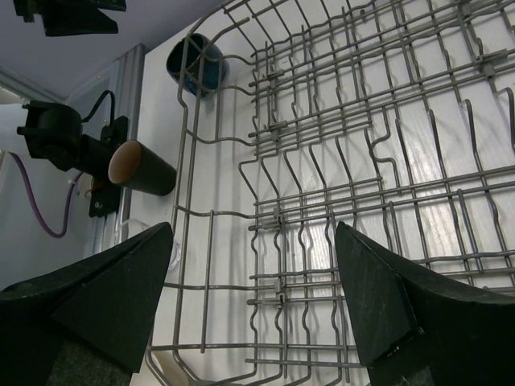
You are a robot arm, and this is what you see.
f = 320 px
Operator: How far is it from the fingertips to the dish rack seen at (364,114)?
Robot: 26.5 cm.
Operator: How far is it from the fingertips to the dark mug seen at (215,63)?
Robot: 39.6 cm.
